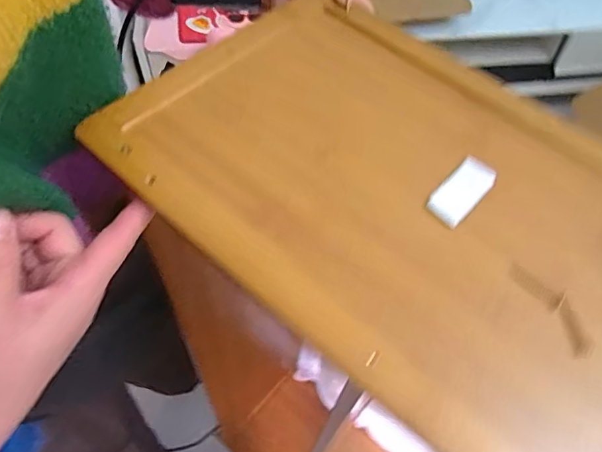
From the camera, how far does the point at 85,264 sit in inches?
10.22

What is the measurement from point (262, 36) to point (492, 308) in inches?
9.42

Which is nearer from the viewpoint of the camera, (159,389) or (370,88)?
(370,88)

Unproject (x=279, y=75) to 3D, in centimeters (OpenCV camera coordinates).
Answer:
(-1.4, -10.4, 32.8)

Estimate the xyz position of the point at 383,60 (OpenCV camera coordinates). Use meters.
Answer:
(0.060, -0.121, 0.344)

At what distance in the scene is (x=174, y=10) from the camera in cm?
38.6

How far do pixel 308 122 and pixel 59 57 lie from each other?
0.143 m

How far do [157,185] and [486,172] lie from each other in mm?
191

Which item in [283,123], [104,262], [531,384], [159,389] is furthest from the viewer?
[159,389]

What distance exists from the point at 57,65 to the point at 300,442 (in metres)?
1.004

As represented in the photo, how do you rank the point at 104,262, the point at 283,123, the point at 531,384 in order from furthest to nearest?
the point at 283,123
the point at 104,262
the point at 531,384

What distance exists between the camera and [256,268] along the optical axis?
24.6 cm

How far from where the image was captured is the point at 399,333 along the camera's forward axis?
23.3 cm

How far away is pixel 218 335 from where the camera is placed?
0.632 meters

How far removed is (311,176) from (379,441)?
97.8 centimetres

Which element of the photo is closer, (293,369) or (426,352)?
(426,352)

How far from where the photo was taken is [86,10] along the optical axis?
25.2cm

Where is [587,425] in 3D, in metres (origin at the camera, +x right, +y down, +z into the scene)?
(0.128, 0.089, 0.218)

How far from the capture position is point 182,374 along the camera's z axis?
41.71 inches

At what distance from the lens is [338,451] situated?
43.20 inches

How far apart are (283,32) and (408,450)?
99.7 cm

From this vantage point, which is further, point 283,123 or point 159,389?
point 159,389

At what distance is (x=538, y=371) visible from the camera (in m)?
0.229
